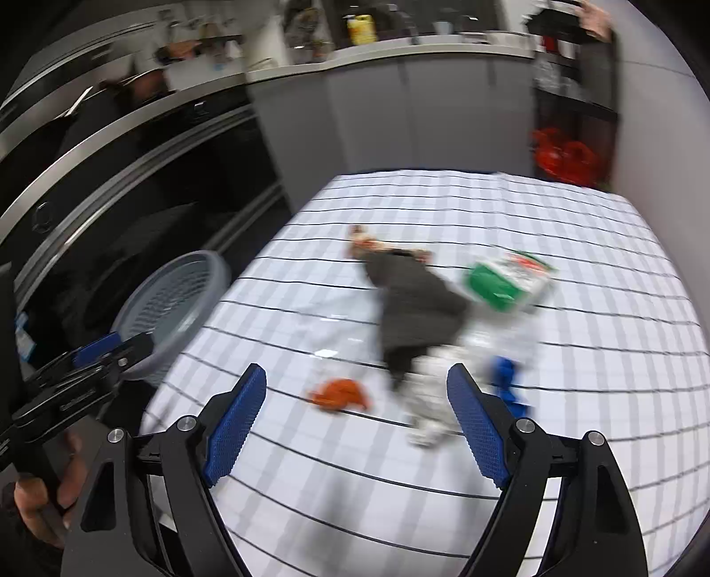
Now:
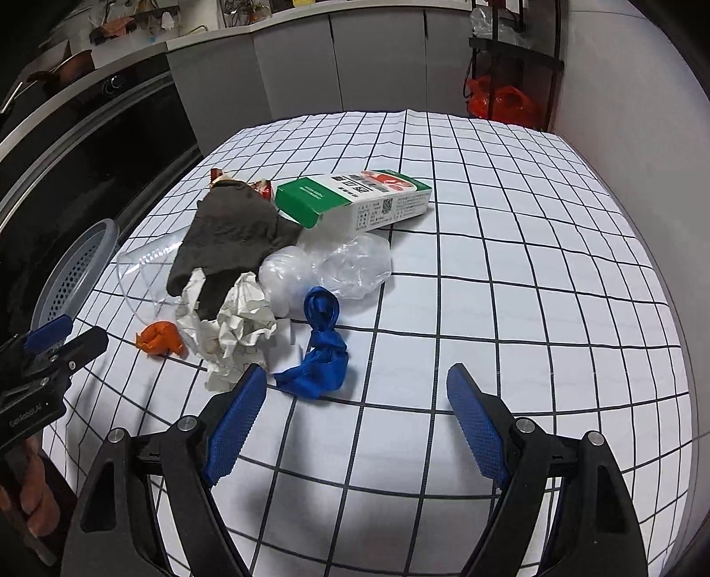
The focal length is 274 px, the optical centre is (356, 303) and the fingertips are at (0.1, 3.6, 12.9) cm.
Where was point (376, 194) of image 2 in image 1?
[538, 283]
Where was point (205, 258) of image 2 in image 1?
[408, 328]
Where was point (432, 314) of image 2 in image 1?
[565, 375]
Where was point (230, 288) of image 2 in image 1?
[431, 356]
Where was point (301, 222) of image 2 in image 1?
[489, 305]
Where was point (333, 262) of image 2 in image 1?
[510, 338]
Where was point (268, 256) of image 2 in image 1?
[459, 330]
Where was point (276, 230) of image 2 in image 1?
[451, 304]
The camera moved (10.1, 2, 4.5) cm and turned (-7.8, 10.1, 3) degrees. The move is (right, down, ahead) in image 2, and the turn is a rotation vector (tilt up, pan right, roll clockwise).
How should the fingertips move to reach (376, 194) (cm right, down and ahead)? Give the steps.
Match in image 1: (538, 283)
Lens distortion: too large to triangulate
Depth by eye ~ 17.5 cm
Right of the camera ~ 1.3 cm
Down from the camera ~ -7.4 cm
Offset = (right, down, depth) - fingertips = (1.3, -7.4, 17.5) - (0.1, 3.6, 12.9) = (1.2, -11.0, 4.6) cm
Would closing now pinch that exact spot? no
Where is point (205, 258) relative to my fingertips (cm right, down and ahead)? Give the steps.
Match in image 1: (408, 328)
Lens distortion: too large to triangulate
Depth by eye ~ 15.8 cm
Right of the camera ~ -9.9 cm
Down from the camera ~ -3.0 cm
Offset = (right, down, depth) - fingertips = (-9.9, -3.0, 15.8) - (0.1, 3.6, 12.9) = (-10.0, -6.6, 2.9) cm
Would closing now pinch that exact spot? no
